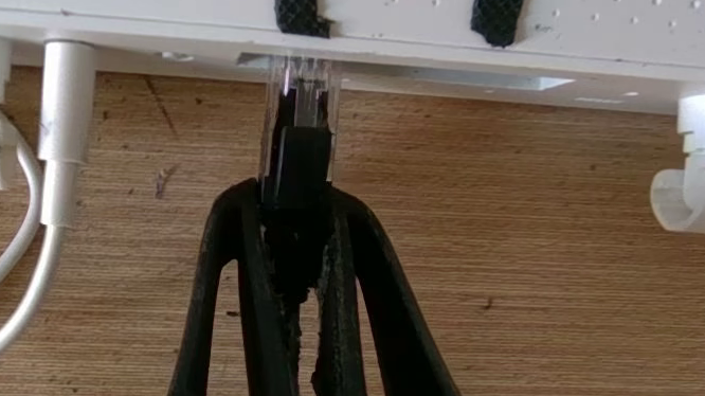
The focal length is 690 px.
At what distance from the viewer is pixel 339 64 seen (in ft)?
0.379

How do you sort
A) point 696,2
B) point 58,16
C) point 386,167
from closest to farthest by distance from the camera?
point 58,16
point 696,2
point 386,167

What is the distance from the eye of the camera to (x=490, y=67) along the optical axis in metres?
0.115

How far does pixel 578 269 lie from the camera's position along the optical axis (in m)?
0.167

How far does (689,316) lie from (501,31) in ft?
0.325

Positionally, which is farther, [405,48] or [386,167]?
[386,167]

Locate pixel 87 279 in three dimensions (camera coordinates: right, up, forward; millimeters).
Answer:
(-58, -17, 141)

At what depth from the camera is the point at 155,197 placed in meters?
0.144

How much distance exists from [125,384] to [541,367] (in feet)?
0.311

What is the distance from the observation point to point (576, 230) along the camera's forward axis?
0.166 metres

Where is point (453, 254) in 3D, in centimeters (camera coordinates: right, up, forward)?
(2.1, -1.3, 16.0)

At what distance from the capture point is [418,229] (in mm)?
158

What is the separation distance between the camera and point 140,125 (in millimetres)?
143

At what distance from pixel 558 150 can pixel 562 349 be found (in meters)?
0.045

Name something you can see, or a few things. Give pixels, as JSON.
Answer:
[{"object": "ethernet cable", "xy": [296, 155]}]

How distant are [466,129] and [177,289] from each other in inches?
2.86

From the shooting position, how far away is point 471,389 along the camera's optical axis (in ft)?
0.535

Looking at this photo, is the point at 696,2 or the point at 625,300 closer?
the point at 696,2
